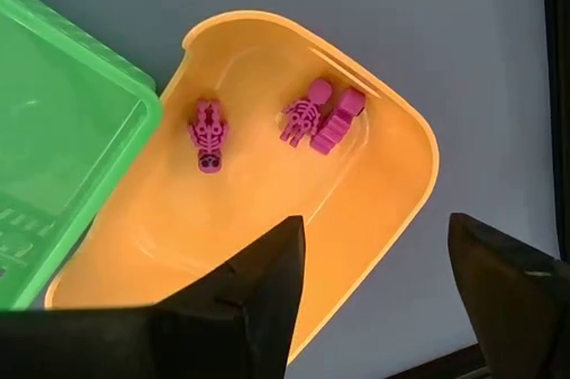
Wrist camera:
Query: how much up/down does the arm need to go, in the tool frame, to face the green tray at (71, 105) straight on
Use inches. Leave out the unit. Count down as positive.
Result: -1.1
Query: Is the orange tray at (181, 215) to your left, gripper-wise?
Result: yes
Query: The orange tray at (181, 215) is how far from the camera, in inches? Leave out the unit.
Result: 7.6
Query: how far is the green tray at (71, 105) off the gripper centerline, left or right, in inches? Leave out the unit. Positive means left.
Result: +5.1
Query: How far in front of the tool tip does the green tray at (71, 105) sit along the tool axis, ignoring sideways offset, in inches? Leave out the unit.
Result: 2.7
